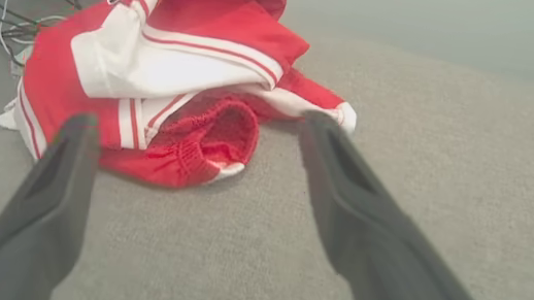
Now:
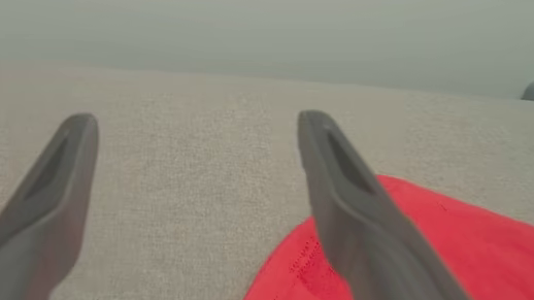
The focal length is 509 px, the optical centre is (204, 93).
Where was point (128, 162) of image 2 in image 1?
[411, 93]
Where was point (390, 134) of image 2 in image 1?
out of view
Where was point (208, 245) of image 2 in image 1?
[479, 151]
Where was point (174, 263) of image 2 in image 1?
[455, 154]
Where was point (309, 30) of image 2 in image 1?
out of view
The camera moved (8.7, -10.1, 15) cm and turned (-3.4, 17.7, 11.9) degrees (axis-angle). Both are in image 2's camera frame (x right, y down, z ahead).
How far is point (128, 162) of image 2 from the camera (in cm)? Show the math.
In image 1: (411, 93)
Lens distortion: small
With the camera's turn undone = (411, 93) rotated by (3.4, -17.7, -11.9) degrees = (238, 40)
Parallax in y = 40 − 162 = -122 px
Pixels from centre = 40 − 93 = -53 px
Depth = (focal length × move down − pixels from centre × move ahead) ÷ parallax = (509 × (-10.1) − (-53) × 15) ÷ (-122) = (-5140.9 − (-795)) ÷ (-122) = -4345.9 ÷ (-122) = 35.6 cm
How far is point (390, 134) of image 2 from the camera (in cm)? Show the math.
In image 1: out of view, so can't triangulate
Depth ≈ 41.5 cm
